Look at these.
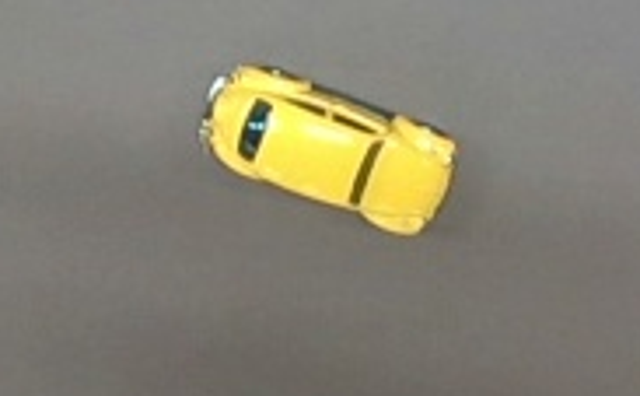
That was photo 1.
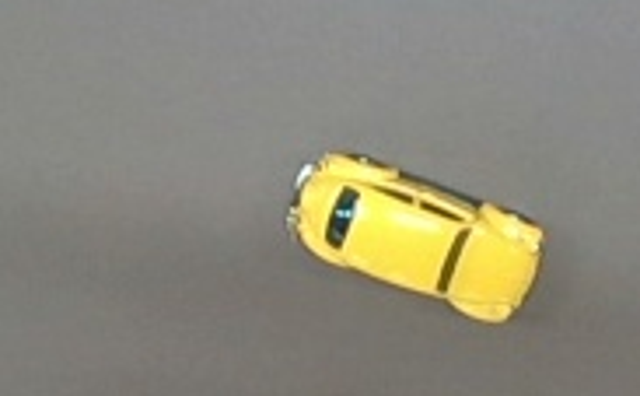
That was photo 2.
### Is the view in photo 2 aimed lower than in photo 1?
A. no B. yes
A.

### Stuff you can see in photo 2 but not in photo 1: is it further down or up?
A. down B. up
B.

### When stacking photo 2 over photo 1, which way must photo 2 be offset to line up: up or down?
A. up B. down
A.

